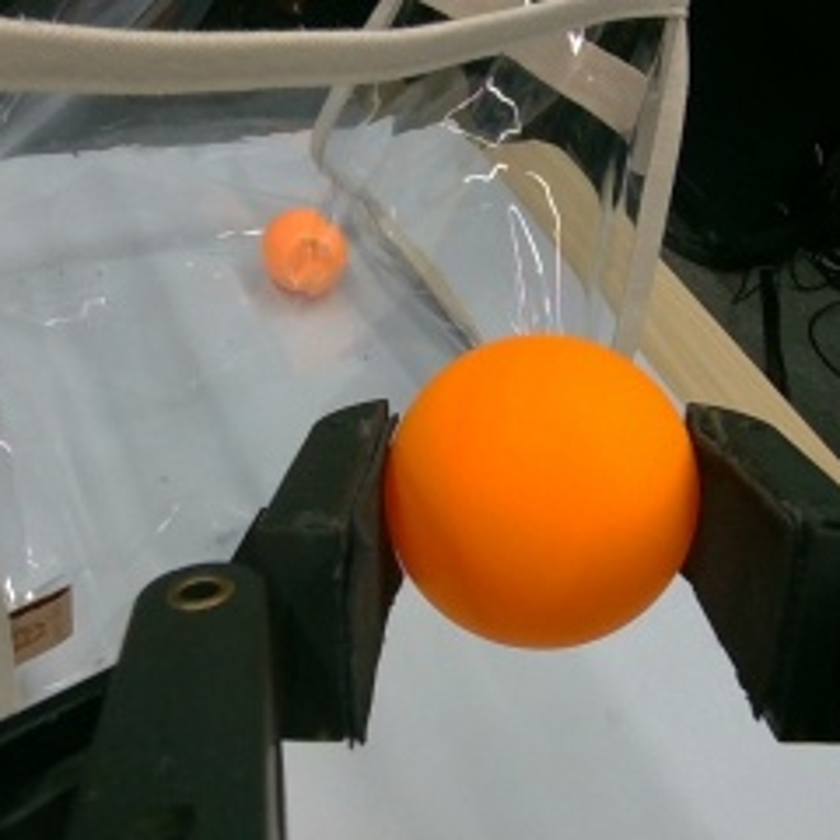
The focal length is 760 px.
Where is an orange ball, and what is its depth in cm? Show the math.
Position in the image: (302, 250)
Opposite edges: (273, 223), (335, 284)
Size in the image = sqrt((335 - 273)^2 + (284 - 223)^2) = 87 px
True size ≈ 4.2 cm
Depth = focal length * true size / size in the image = 760 * 4.2 / 87 = 36.7 cm
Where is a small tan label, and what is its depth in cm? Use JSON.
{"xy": [47, 621], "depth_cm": 22.2}
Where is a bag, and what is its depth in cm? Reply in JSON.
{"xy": [57, 169], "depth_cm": 39.6}
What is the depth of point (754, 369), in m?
0.492
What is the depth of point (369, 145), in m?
0.410
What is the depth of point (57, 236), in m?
0.370
